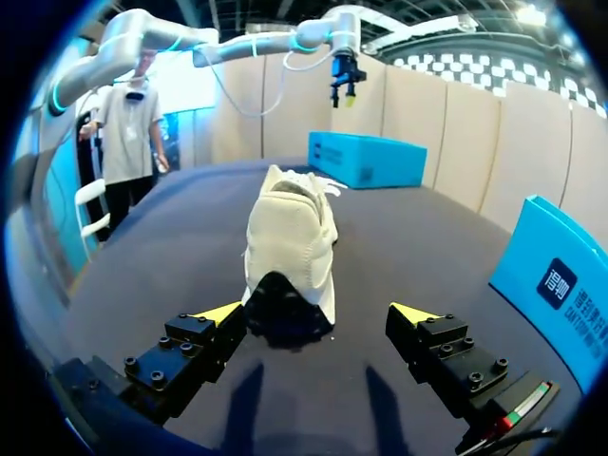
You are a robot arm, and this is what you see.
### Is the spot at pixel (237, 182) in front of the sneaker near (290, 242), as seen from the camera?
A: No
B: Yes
A: No

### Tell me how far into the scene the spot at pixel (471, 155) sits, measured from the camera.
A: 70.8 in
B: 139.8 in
A: 70.8 in

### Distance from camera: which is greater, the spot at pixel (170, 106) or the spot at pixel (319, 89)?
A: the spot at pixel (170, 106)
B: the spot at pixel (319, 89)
B: the spot at pixel (319, 89)

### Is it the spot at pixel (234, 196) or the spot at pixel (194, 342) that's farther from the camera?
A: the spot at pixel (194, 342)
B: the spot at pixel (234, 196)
B: the spot at pixel (234, 196)

